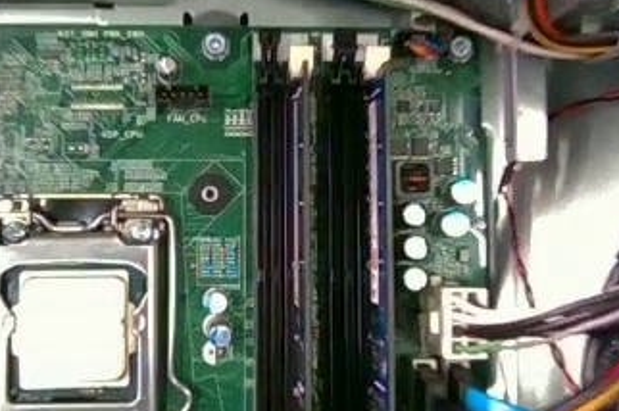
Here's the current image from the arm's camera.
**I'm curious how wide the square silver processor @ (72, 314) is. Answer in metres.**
0.031 m

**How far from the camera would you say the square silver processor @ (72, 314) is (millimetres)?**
212 mm

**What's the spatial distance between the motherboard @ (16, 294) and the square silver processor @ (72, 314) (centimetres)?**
1.7 cm

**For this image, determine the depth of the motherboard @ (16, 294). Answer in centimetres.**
21.3 cm

